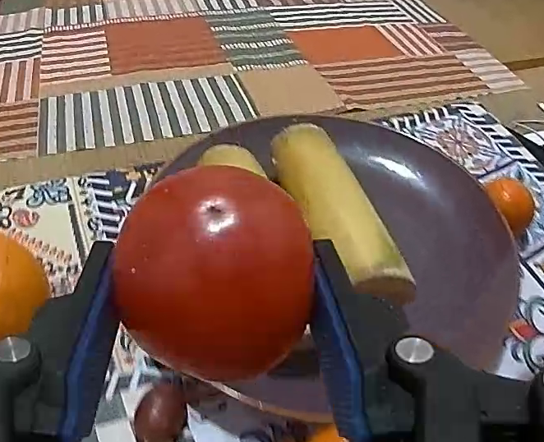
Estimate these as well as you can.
Prompt: Check if the spot at (142,362) is closer to camera than the spot at (252,105). Return a boolean.
Response: true

Prompt: How far away does the spot at (128,112) sit from the point where this was shot? (Unit: centimeters) Roughly is fine. Write numbers in words.
Response: sixty-four centimetres

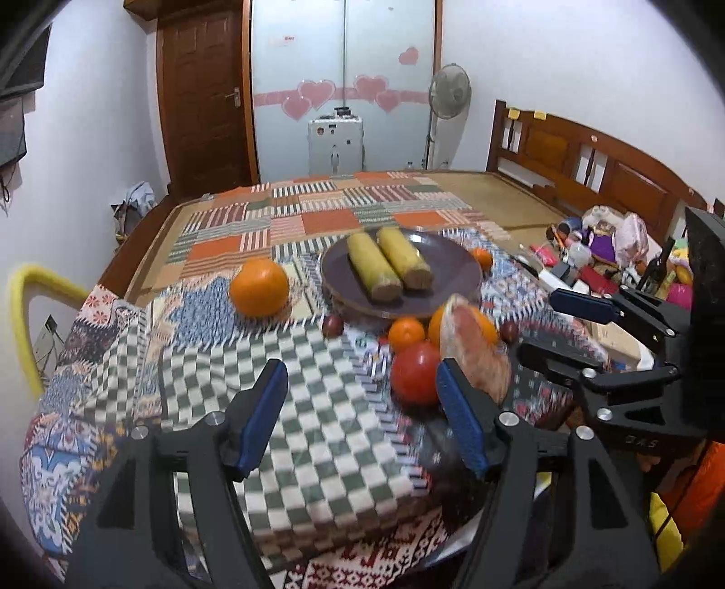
Prompt: Check if the spot at (192,331) is closer to camera than the spot at (157,368). Return a boolean.
Response: false

Prompt: How far away does the spot at (157,171) sit from the point where this was shot? (Unit: centimeters) Roughly is fine. Write numbers in words.
Response: one hundred ninety-four centimetres

